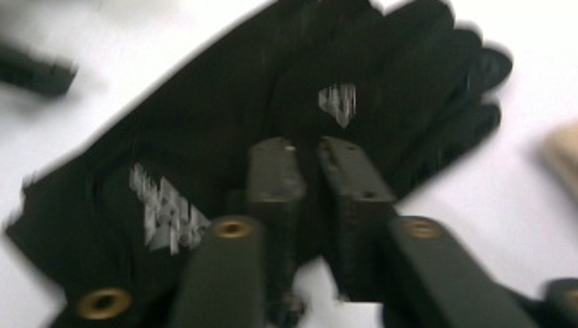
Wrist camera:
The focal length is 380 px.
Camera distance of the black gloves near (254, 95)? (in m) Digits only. 0.170
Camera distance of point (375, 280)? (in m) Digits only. 0.079
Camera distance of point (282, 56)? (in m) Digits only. 0.178
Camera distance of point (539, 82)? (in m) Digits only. 0.190
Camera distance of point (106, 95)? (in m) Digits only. 0.194
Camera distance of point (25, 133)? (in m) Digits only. 0.183
